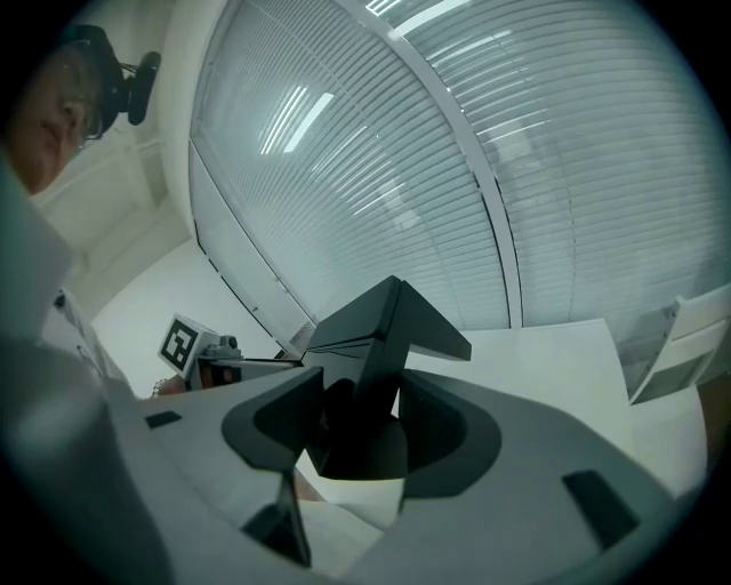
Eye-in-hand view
Not the pixel distance, the real one: how far is the telephone located at (384, 331) from the surface at (459, 290)?
475 millimetres.

Not the pixel distance, the real one: how far is the surface at (270, 355) from the surface at (404, 151)?
3351 millimetres.

Not the pixel distance, the real one: how far is the surface at (475, 379) from the surface at (262, 345)?
3202 millimetres.

Not the pixel distance, the real one: how far is the surface at (254, 267) from the surface at (208, 295)?
2044 millimetres.

Say which is nearer to the lens: the telephone located at (384, 331) or the surface at (475, 379).
The telephone located at (384, 331).

